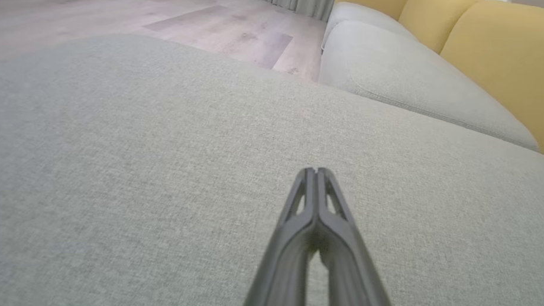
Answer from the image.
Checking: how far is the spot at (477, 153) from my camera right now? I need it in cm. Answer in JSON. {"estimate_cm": 35.5}
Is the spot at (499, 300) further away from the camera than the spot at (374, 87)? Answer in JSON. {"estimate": false}
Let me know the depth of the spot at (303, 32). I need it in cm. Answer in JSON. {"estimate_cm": 255.7}
